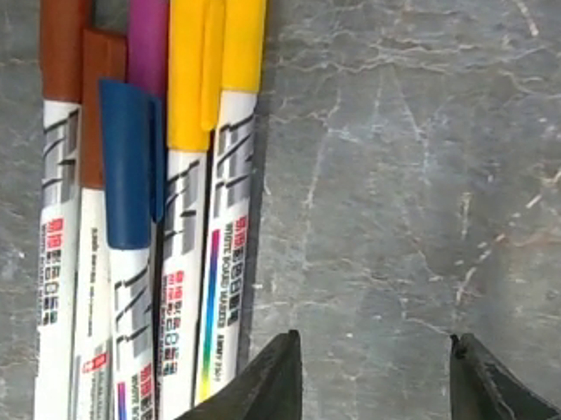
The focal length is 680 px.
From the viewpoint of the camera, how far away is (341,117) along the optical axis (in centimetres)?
18.4

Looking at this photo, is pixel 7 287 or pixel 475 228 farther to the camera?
pixel 7 287

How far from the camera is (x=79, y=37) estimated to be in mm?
188

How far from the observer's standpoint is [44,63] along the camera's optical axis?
19.0 cm

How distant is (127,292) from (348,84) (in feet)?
0.262

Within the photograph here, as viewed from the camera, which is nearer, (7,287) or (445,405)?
(445,405)

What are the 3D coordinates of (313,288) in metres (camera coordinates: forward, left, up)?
(0.190, -0.009, -0.022)

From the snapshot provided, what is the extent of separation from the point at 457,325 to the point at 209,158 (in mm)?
80

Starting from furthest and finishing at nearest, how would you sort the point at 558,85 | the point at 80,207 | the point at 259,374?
the point at 80,207
the point at 558,85
the point at 259,374

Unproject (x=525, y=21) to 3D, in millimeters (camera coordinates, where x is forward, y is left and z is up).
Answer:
(171, -63, 48)

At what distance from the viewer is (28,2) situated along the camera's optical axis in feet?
0.656

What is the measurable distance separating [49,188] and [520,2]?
0.133m

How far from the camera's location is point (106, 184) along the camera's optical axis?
7.12 inches

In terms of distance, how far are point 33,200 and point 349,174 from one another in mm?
91

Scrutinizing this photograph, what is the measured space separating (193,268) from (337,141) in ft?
0.169

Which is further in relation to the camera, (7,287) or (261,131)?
(7,287)

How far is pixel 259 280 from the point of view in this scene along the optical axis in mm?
193

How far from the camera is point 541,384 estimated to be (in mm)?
178

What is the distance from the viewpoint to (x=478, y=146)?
6.94 inches

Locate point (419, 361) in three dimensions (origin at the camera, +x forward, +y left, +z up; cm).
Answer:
(18.5, -3.9, -4.3)

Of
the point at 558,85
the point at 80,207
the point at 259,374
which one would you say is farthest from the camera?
the point at 80,207

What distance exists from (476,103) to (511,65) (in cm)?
1.3

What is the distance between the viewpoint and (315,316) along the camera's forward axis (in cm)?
19.0
